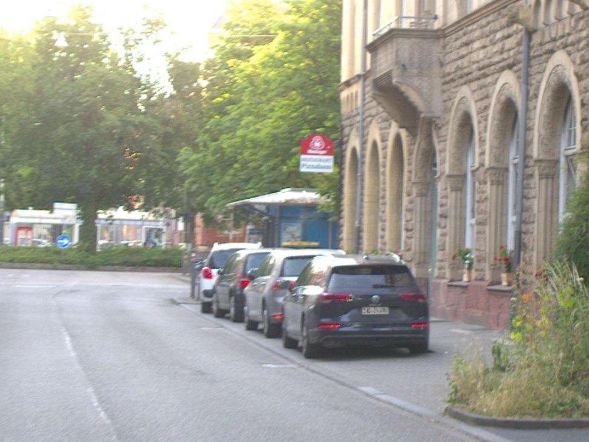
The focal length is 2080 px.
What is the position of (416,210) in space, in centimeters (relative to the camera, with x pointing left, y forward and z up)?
(-260, 4462, 21)

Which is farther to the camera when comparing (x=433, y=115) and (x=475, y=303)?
(x=433, y=115)

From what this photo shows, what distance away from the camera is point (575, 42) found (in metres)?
30.7

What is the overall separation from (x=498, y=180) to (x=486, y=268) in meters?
2.01

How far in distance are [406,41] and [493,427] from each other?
22.3m

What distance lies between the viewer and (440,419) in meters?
19.1

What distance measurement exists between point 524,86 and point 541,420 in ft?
54.2

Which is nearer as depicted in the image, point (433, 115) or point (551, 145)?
point (551, 145)

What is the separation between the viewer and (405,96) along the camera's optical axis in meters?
41.6

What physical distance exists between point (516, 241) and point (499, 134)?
80.4 inches

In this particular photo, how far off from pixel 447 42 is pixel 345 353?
36.5 ft

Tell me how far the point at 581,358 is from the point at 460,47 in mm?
20066

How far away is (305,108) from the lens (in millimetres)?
68382

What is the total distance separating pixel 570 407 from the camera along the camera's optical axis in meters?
18.4

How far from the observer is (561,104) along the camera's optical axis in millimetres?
31575

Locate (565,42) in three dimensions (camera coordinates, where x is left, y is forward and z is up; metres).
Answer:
(-4.04, 31.33, 2.63)

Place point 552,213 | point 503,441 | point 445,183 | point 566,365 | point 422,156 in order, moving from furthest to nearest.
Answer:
point 422,156, point 445,183, point 552,213, point 566,365, point 503,441

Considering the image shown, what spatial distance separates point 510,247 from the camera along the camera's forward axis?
34.9 m

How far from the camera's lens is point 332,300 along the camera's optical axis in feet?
93.8

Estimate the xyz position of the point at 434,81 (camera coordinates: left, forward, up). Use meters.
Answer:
(-2.61, 38.98, 2.57)

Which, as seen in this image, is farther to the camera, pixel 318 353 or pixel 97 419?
pixel 318 353

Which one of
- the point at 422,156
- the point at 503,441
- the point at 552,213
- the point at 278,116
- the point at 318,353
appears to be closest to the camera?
the point at 503,441

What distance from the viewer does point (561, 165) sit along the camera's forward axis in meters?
31.5
